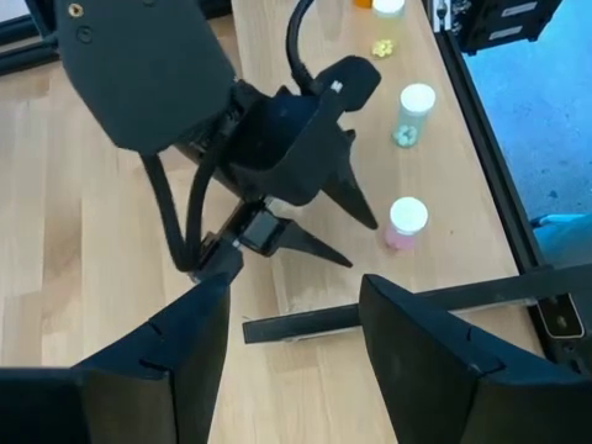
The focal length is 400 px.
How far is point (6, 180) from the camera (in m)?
0.492
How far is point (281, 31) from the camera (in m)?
0.432
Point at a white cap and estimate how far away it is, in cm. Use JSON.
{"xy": [408, 209], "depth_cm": 29.0}
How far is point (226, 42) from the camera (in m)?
0.498
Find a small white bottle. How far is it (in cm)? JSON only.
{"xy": [417, 98], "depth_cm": 31.3}
